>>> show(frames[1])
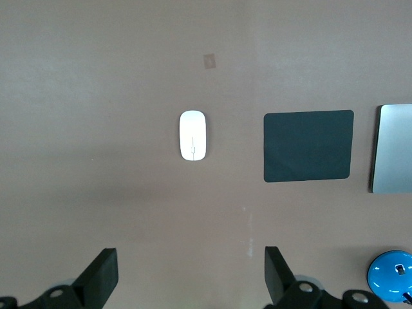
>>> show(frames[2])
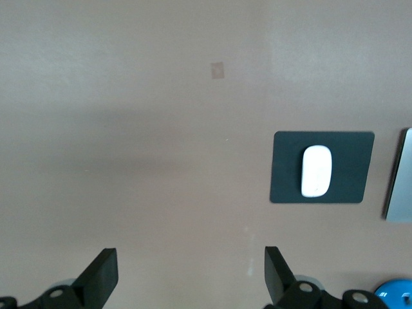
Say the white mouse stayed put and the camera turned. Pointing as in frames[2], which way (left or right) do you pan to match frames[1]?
Right.
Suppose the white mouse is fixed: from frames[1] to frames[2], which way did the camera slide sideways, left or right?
Left.
